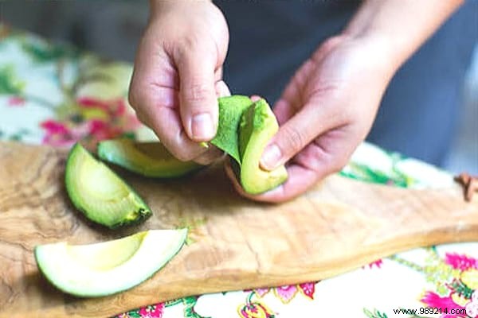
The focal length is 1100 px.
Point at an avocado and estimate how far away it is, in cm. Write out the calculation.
Position in the image: (107, 262)
Edge pixels: (44, 273), (181, 246)
Size in pixels = sqrt((181 - 44)^2 + (273 - 246)^2) = 140 px
Physical size ≈ 9.3 cm
Depth = focal length * physical size / size in pixels = 1100 * 9.3 / 140 = 73.1 cm
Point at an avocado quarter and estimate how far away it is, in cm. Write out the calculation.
Position in the image: (248, 141)
Edge pixels: (235, 95), (263, 191)
Size in pixels = sqrt((263 - 235)^2 + (191 - 95)^2) = 100 px
Physical size ≈ 7.2 cm
Depth = focal length * physical size / size in pixels = 1100 * 7.2 / 100 = 79.2 cm
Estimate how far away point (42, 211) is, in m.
0.809
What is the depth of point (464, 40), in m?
1.106
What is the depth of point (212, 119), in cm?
76.8
